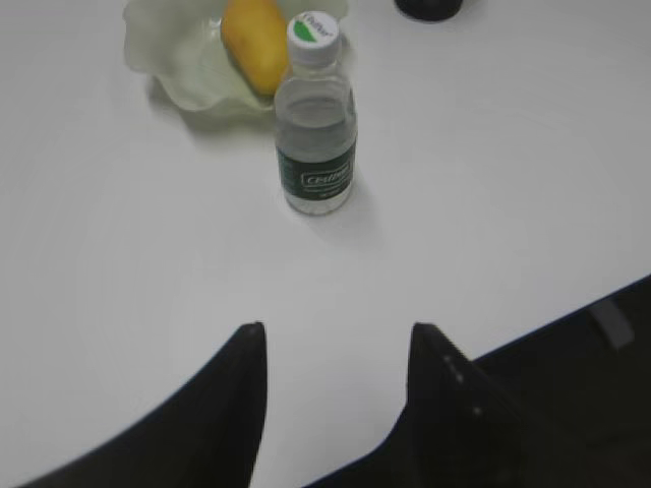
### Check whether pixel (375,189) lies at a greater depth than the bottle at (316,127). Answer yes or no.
yes

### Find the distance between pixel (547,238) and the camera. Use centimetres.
42 centimetres

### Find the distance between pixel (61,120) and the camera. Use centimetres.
47 centimetres

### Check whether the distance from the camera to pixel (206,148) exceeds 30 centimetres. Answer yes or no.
yes

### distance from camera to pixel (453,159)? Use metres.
0.46 metres

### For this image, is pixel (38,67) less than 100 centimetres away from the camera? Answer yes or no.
yes

